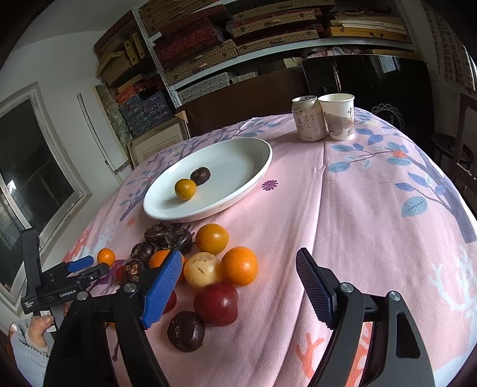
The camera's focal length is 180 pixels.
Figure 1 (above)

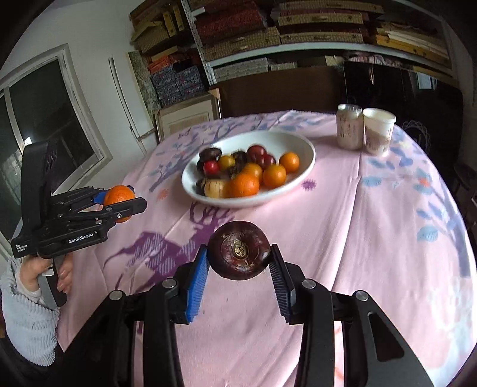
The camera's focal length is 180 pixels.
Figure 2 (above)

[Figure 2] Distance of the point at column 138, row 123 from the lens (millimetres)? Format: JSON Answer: {"answer_mm": 1314}
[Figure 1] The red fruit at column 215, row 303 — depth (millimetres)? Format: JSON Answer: {"answer_mm": 128}
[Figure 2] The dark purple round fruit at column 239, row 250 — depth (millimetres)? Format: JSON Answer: {"answer_mm": 111}
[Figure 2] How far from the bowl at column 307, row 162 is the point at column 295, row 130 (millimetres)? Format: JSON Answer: {"answer_mm": 211}
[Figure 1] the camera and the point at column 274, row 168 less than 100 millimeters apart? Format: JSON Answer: {"answer": false}
